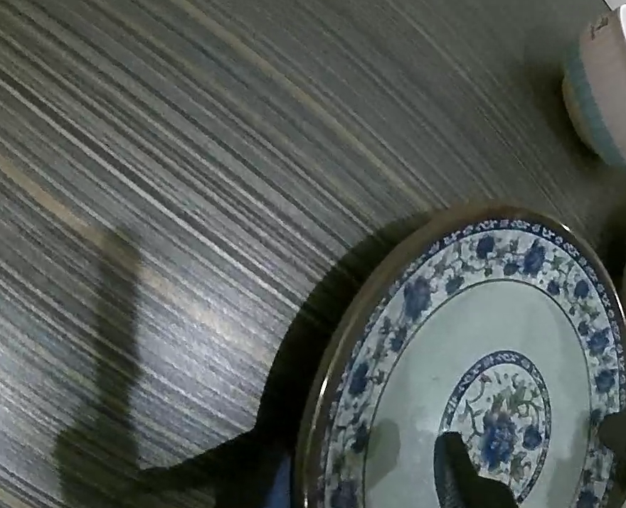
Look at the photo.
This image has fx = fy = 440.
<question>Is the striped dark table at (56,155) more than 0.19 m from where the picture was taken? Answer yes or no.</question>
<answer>no</answer>
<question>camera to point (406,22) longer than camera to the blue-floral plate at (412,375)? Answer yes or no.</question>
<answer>yes</answer>
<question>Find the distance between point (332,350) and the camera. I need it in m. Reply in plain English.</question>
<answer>0.117 m from the camera.</answer>
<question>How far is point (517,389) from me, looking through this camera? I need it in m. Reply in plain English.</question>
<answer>Looks like 0.165 m.</answer>
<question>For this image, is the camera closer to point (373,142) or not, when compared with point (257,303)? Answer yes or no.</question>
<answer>no</answer>
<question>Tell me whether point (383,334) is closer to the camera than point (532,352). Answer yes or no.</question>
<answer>yes</answer>
